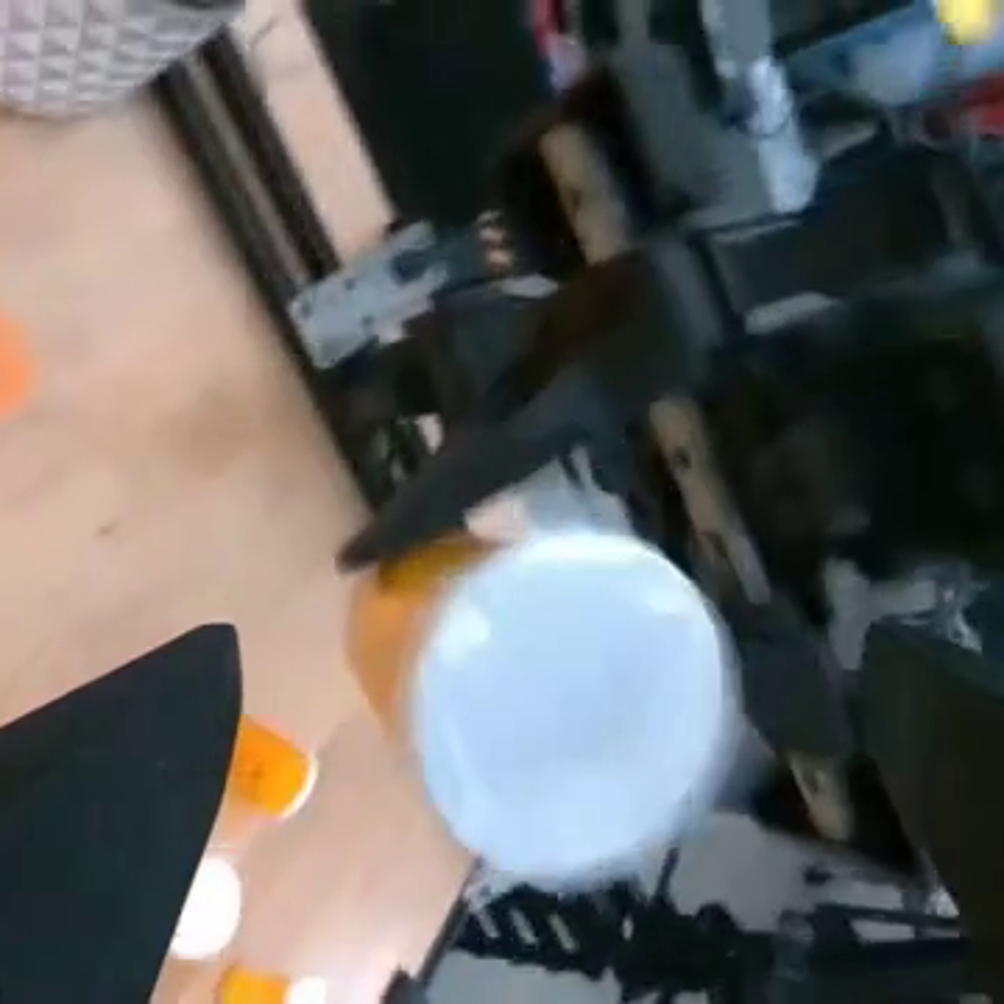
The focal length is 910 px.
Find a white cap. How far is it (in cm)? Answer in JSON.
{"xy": [570, 698], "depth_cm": 11.5}
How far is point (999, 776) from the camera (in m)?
0.083
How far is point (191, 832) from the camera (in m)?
0.093
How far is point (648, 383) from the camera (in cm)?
16.9
